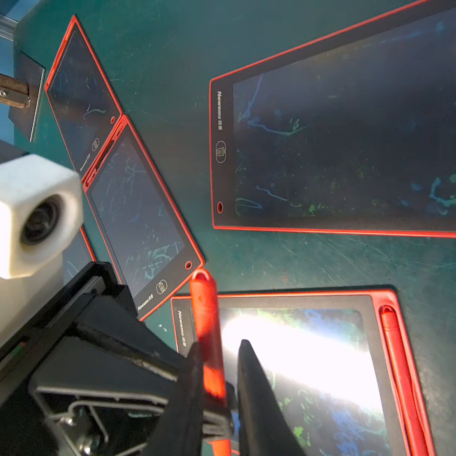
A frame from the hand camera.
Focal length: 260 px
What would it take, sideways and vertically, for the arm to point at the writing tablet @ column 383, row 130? right by 11.4 cm and up by 5.8 cm
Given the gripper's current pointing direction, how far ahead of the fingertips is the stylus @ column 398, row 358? approximately 5.7 cm
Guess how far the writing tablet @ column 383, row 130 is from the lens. approximately 18.2 cm
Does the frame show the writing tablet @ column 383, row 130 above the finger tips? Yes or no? yes
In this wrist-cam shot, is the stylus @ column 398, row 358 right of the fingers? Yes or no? yes
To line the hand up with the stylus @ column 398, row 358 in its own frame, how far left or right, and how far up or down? right by 12.3 cm and down by 7.4 cm
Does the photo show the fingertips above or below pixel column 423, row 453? above
